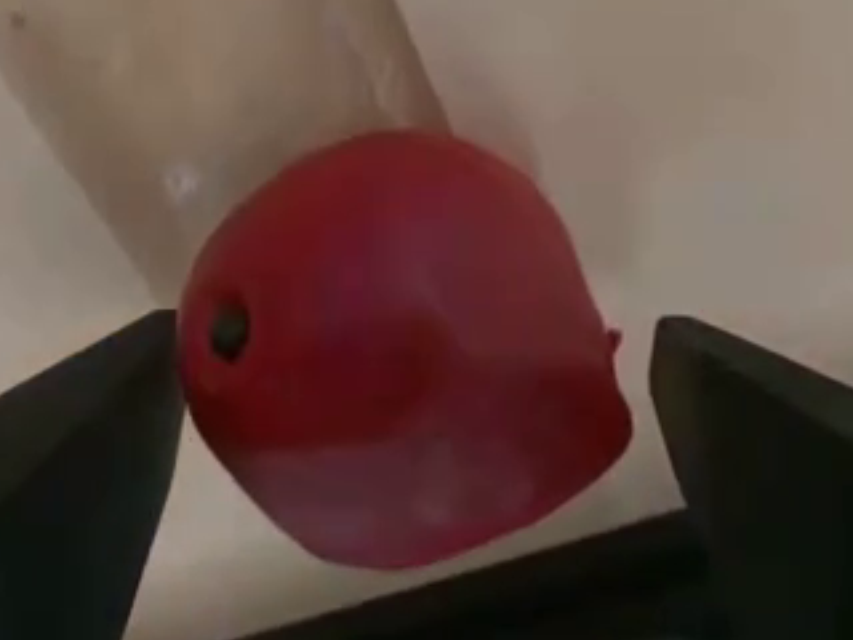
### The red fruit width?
1.7 inches.

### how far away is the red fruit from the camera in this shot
3.3 inches.

